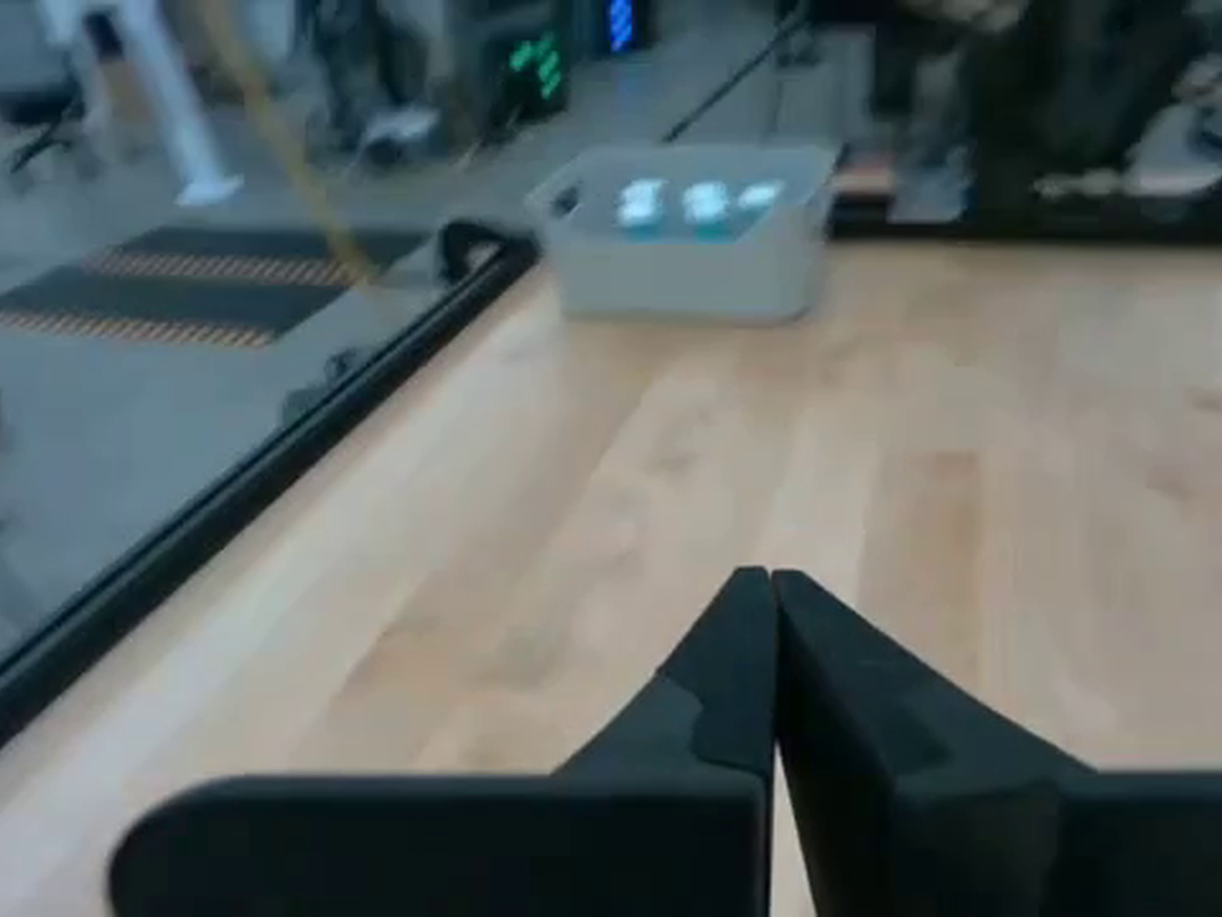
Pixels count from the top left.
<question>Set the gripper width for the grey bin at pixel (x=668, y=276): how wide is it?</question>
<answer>Just about 18.6 cm.</answer>
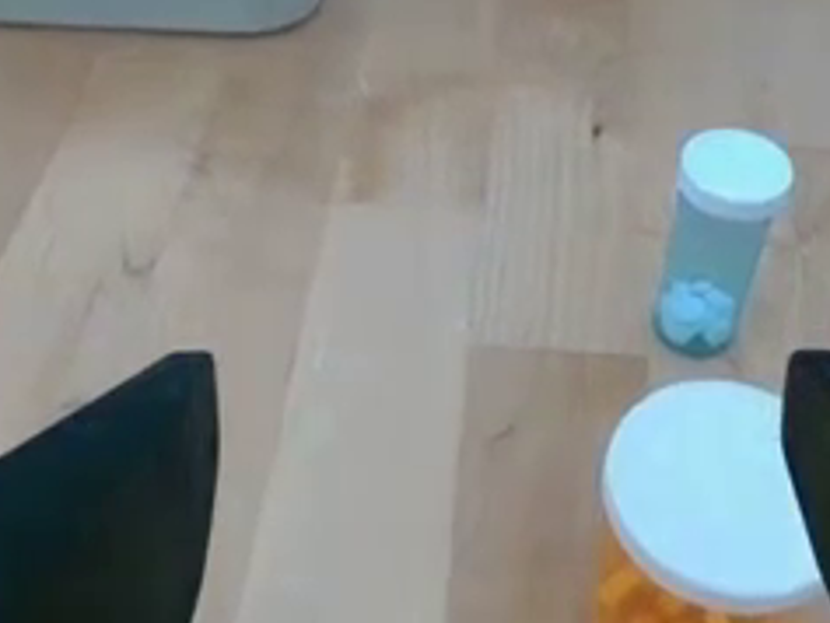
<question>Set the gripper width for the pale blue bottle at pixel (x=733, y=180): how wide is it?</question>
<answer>Just about 2.2 cm.</answer>
